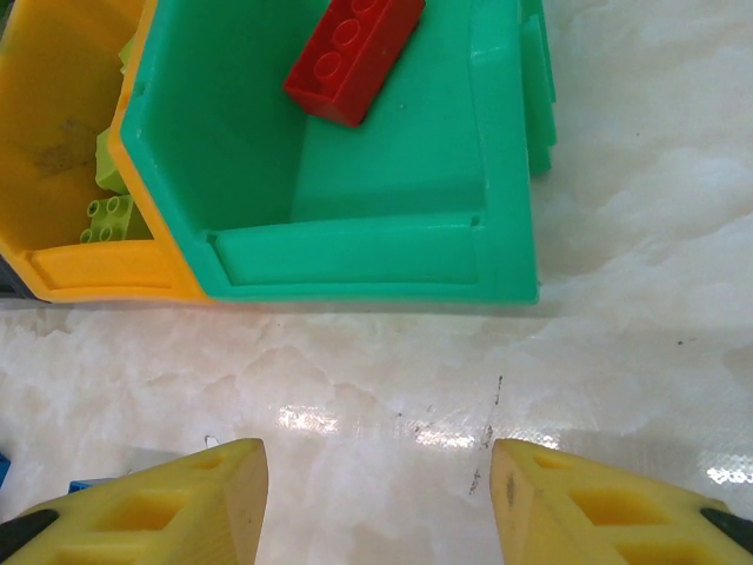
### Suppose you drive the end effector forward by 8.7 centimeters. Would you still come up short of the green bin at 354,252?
No.

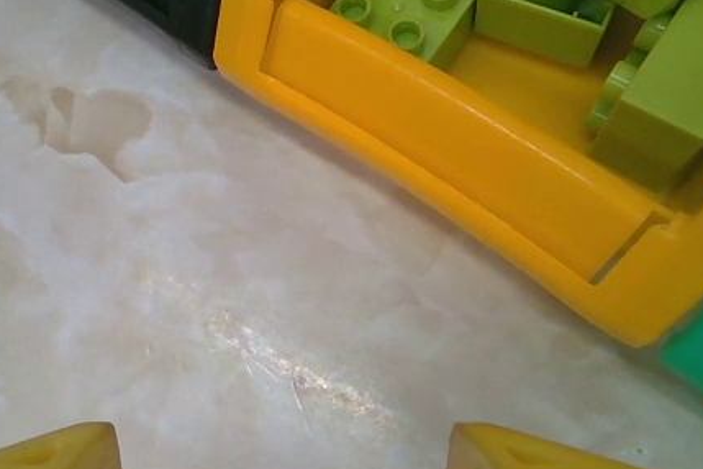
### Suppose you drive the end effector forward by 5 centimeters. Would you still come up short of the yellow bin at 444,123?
Yes.

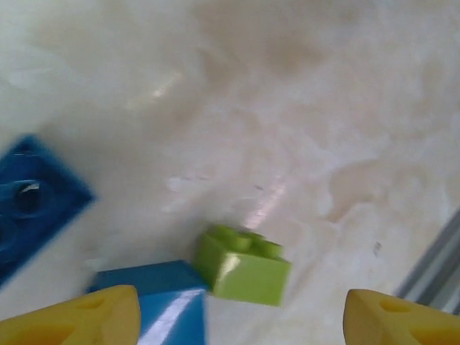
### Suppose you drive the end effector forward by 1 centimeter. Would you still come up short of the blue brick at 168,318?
Yes.

